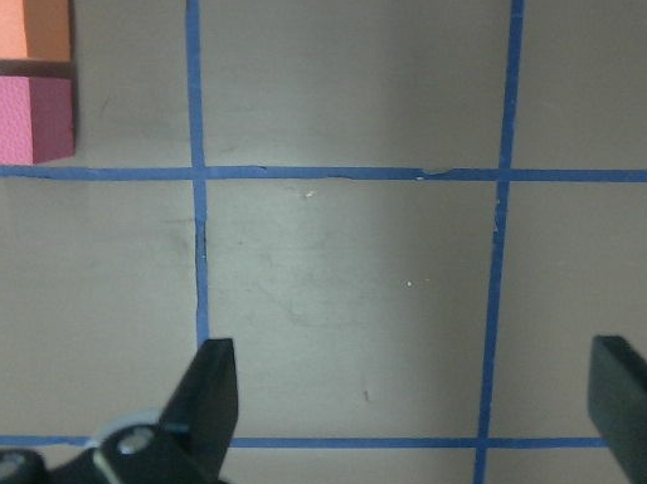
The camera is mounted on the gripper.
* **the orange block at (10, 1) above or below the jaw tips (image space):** Above
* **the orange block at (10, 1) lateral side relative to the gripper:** Left
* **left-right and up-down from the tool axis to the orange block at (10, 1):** Left: 24.9 cm, up: 12.3 cm
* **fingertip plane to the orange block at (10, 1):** 24.4 cm
